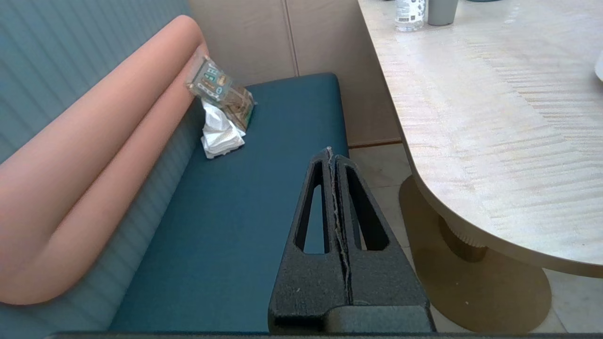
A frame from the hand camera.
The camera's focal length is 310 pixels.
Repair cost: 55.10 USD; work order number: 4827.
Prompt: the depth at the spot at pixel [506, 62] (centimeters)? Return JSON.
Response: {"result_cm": 55}

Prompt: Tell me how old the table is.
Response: The photo can't show how old the table is.

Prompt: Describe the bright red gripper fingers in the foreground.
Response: The gripper fingers in the foreground are black, not red.

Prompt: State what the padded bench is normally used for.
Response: Sitting on.

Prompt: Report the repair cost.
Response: The repair cost is 55.10 USD.

